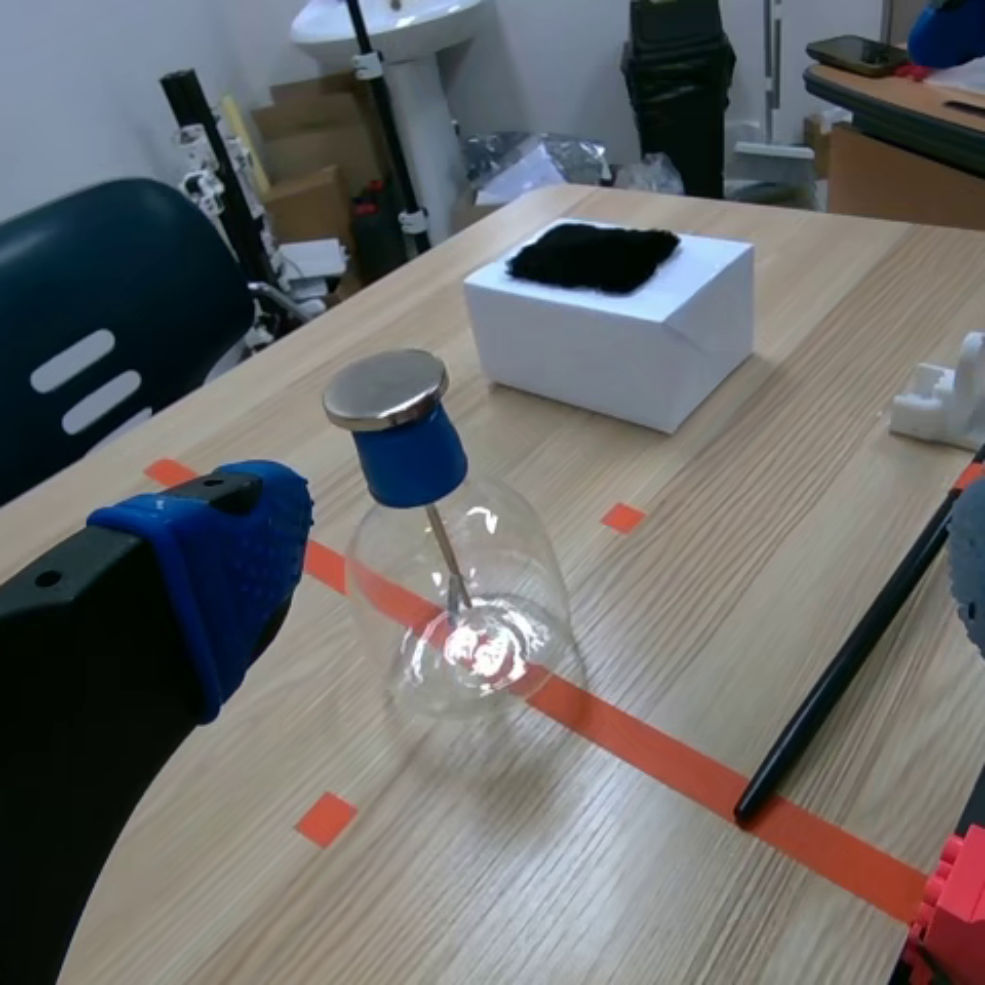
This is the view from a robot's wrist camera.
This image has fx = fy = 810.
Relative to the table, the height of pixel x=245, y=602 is 23.3 cm.
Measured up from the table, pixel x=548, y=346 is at 4.5 cm.
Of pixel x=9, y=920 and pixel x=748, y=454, pixel x=748, y=454 is lower.
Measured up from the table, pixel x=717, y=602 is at 0.0 cm.
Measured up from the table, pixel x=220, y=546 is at 24.3 cm.
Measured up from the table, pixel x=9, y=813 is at 24.6 cm.
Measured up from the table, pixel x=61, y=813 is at 24.0 cm.
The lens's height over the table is 30.1 cm.
